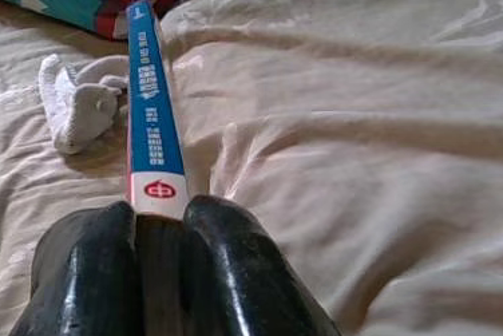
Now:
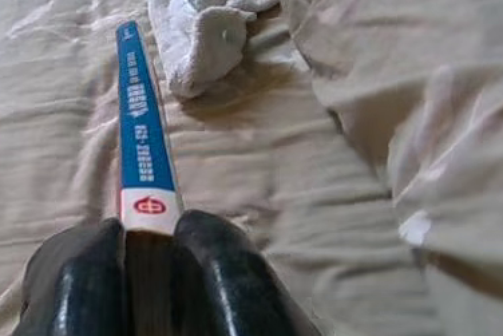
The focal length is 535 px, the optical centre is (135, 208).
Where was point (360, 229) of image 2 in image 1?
hidden
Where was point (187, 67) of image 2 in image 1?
[67, 130]
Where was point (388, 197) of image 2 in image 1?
hidden
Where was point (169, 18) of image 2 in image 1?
[55, 92]
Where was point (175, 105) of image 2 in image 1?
[58, 160]
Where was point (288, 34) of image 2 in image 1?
hidden
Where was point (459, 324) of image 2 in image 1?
hidden
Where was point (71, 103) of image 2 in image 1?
out of view
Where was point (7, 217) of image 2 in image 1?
out of view
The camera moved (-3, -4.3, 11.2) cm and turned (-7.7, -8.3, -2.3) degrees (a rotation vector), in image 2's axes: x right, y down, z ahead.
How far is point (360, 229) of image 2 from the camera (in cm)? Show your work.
Same point in image 1: hidden, so can't triangulate
Depth by eye ≈ 36.1 cm
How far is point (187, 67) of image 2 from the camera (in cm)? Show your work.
Same point in image 1: (67, 130)
Lens distortion: small
With the camera's turn undone = (67, 130) rotated by (7.7, 8.3, 2.3) degrees = (149, 54)
Parallax in x = 149 - 187 = -38 px
Pixels from centre = 149 - 135 = 14 px
Depth = (focal length × move right - pixels from centre × move ahead) / parallax = (535 × (-3) - 14 × 11.2) / (-38) = (-1605 - 156.8) / (-38) = -1761.8 / (-38) = 46.4 cm
